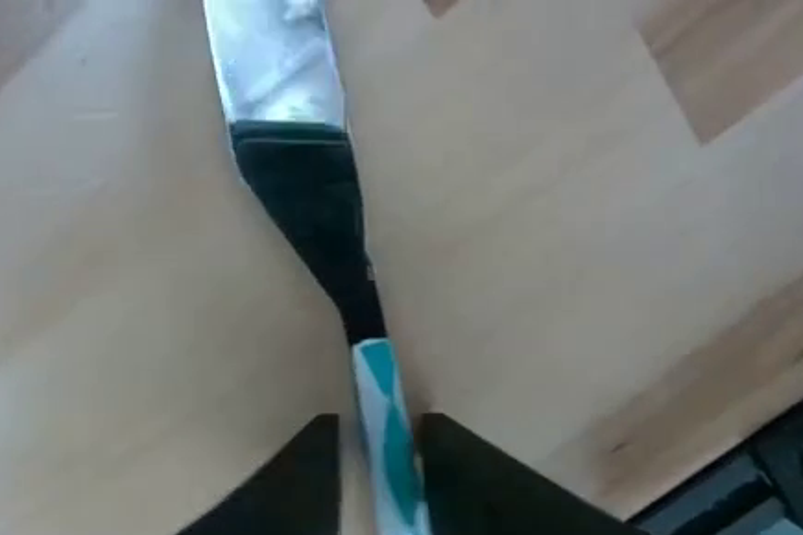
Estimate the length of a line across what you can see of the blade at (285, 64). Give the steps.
Actual size ≈ 1.7 cm
Edge pixels: (215, 64), (335, 64)
Size in the image = 335 − 215 = 120 px
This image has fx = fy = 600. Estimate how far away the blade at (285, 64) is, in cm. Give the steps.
Distance = focal length × actual size ÷ size in the image = 600 × 1.7 ÷ 120 = 8.5 cm
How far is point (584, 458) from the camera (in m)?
0.110
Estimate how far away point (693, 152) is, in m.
0.097
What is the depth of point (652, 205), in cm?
9.9
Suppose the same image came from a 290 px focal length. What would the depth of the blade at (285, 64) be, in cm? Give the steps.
Distance = focal length × actual size ÷ size in the image = 290 × 1.7 ÷ 120 = 4.1 cm
